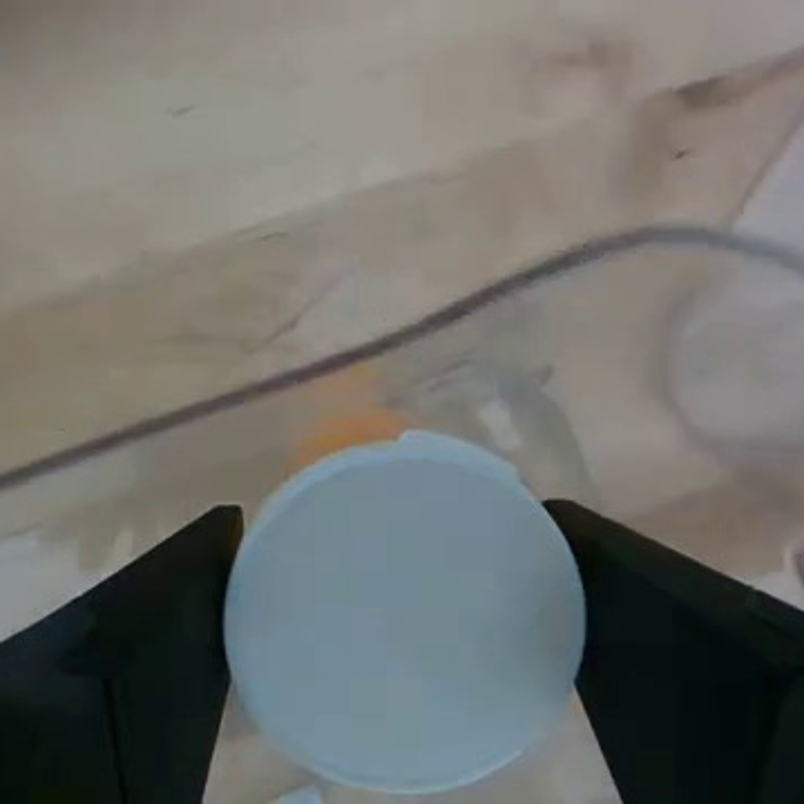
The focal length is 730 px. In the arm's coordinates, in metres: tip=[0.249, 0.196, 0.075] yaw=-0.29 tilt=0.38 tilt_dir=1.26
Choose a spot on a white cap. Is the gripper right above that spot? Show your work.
White cap: at (407, 608)
Going straight down, the gripper lands at: (388, 535)
Gap right in the picture ≈ 0.000 m
Gap up in the picture ≈ -0.005 m
Picture right, in the arm's axes = (cos(yaw), sin(yaw)) = (cos(-0.29), sin(-0.29)) = (0.958, -0.286)
Picture up, in the arm's axes = (-sin(yaw), cos(yaw)) = (0.286, 0.958)
Move = gap right × picture right + gap up × picture up = 0.000 × (0.958, -0.286) + (-0.005) × (0.286, 0.958) = (-0.001, -0.005) m
Target = tip + move = (0.249, 0.196) + (-0.001, -0.005) = (0.248, 0.191) m
Distance to move = √((-0.001)² + (-0.005)²) = 0.005 m
Lined up (within 0.02 m)? 0.005 < 0.02, so yes
